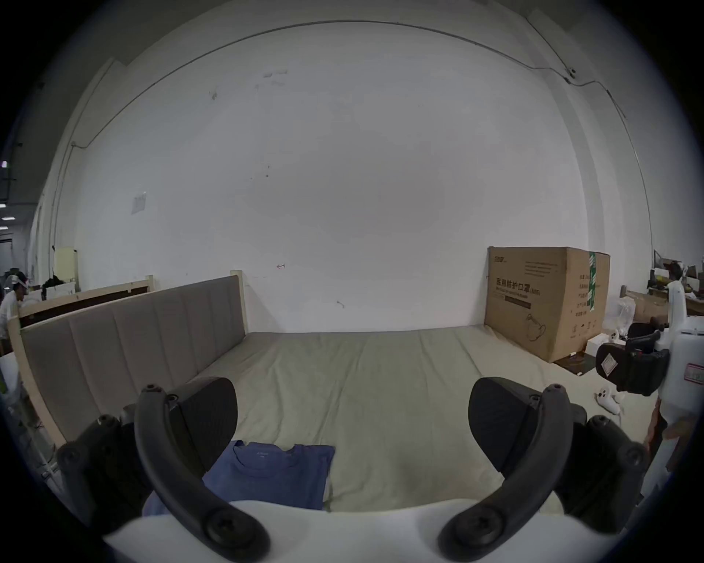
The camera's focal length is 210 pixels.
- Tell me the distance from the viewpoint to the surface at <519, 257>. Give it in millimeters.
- 838 mm.
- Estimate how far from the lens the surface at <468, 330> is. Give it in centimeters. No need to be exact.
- 107 cm.
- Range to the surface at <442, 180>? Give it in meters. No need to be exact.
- 1.05 m.
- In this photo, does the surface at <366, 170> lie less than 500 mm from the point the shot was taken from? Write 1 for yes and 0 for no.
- 0
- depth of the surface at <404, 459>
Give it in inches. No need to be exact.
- 13 in.
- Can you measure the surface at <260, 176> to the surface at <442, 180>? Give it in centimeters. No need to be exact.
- 106 cm.
